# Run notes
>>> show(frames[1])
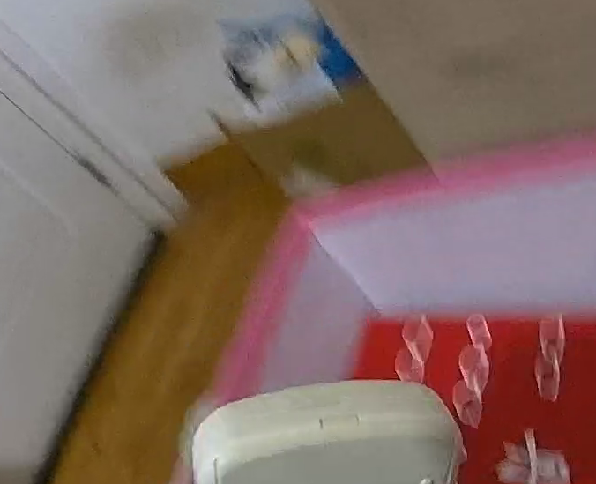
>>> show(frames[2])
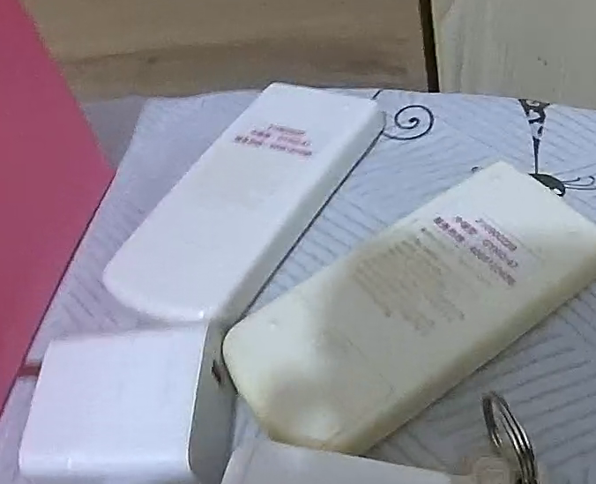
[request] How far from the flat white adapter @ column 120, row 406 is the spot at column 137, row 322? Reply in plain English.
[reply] A straight line from the spot at column 137, row 322 to the flat white adapter @ column 120, row 406 would be 5.9 centimetres long.
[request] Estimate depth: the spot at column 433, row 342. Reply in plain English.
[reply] Measured from the camera, the spot at column 433, row 342 is 18.4 centimetres away.
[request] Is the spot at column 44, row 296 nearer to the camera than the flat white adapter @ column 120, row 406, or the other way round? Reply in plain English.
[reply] The flat white adapter @ column 120, row 406 and the spot at column 44, row 296 differ in depth, and the closer of them is the flat white adapter @ column 120, row 406.
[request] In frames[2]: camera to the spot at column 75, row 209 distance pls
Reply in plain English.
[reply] The distance between the camera and the spot at column 75, row 209 comes out to 27.1 centimetres.
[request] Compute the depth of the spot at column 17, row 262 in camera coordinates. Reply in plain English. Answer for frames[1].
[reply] The spot at column 17, row 262 lies at roughly 130.7 centimetres from the camera.
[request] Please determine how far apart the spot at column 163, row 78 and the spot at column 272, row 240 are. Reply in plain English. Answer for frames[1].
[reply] The straight-line distance between the spot at column 163, row 78 and the spot at column 272, row 240 is 44.3 centimetres.
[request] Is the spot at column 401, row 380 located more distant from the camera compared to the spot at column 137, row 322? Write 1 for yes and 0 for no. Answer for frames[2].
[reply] 0
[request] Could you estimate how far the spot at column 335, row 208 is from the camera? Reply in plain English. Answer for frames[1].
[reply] The spot at column 335, row 208 lies at roughly 30.9 centimetres from the camera.
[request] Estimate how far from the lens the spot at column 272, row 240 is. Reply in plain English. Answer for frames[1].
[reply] The camera depth at the spot at column 272, row 240 is 125.8 centimetres.
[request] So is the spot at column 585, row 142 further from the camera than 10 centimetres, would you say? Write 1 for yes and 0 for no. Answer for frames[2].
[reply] 1
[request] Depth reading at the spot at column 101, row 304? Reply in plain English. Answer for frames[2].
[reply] The z-distance from the camera to the spot at column 101, row 304 is 24.7 centimetres.
